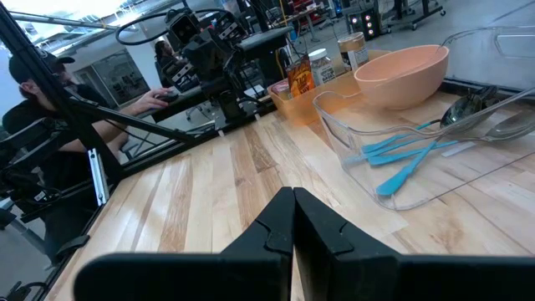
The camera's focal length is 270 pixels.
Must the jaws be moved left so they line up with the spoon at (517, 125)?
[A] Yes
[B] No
[B]
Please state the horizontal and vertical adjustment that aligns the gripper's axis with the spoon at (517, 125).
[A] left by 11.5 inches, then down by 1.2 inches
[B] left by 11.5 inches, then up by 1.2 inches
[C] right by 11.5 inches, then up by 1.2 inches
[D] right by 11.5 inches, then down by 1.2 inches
[D]
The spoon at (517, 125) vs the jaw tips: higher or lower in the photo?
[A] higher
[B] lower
[A]
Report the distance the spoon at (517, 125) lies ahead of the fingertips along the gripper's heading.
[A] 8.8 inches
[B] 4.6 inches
[A]
